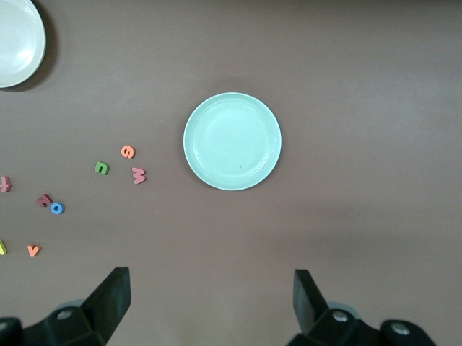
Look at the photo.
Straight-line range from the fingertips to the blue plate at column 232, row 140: 44 cm.
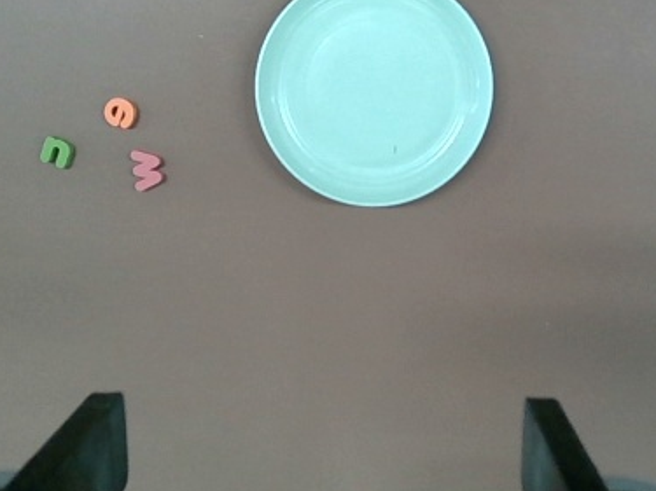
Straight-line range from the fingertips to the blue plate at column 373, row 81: 44 cm.
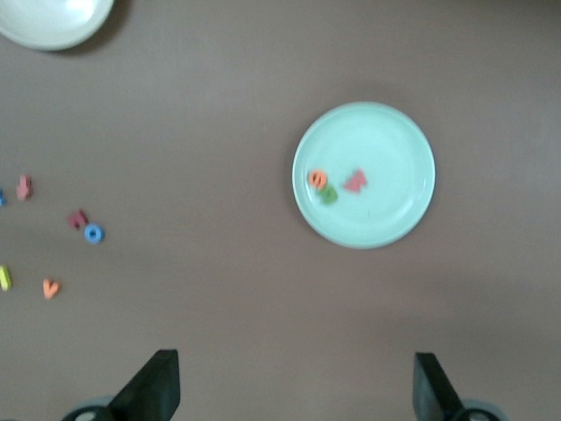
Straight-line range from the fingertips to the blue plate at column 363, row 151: 44 cm.
